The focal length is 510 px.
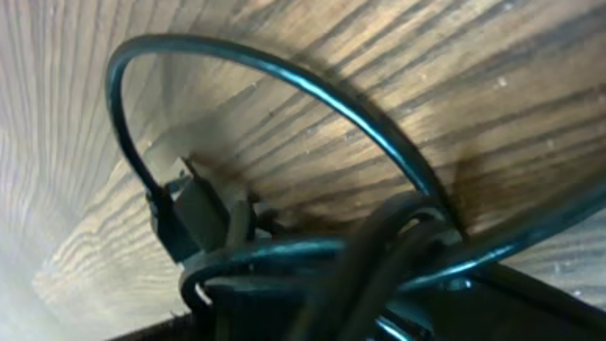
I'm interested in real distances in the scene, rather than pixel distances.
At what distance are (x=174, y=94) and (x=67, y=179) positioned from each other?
0.561ft

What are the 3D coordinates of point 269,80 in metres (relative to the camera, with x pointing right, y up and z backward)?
(-0.008, 0.023, -0.132)

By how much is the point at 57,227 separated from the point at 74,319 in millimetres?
289

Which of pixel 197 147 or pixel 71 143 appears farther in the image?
pixel 71 143

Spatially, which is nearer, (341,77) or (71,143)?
(341,77)

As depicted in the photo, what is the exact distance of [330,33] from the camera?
110 mm

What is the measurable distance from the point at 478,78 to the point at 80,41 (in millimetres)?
155

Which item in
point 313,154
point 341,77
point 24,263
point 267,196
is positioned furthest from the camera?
point 24,263

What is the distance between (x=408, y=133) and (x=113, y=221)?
22.5 cm

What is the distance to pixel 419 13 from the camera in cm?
9.3

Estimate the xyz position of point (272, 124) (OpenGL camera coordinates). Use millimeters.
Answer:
(-8, 12, -141)

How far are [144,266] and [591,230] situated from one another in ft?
0.85

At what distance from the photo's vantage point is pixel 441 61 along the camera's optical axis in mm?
95

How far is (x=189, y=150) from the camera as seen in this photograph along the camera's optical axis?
0.596 feet

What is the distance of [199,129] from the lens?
169 millimetres

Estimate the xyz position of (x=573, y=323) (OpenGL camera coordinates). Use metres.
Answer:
(0.046, -0.026, -0.082)

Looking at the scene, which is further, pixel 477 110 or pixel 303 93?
pixel 303 93

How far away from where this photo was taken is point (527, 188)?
9.6 cm

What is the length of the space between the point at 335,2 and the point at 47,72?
0.570ft

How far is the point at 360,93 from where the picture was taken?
0.11 metres

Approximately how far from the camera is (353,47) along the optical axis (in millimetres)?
107

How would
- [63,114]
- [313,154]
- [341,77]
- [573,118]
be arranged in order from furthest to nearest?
[63,114] → [313,154] → [341,77] → [573,118]

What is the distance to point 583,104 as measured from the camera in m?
0.08
